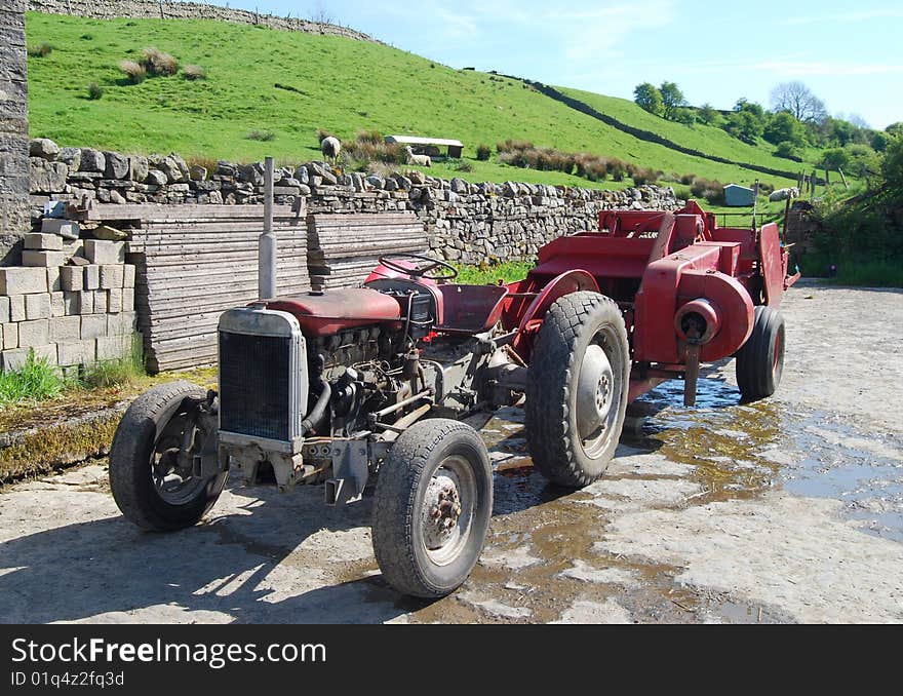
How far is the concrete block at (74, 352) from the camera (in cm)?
730.3
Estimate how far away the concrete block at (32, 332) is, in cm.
693.8
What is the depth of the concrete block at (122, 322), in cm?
764.1
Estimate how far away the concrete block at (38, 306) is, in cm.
697.7
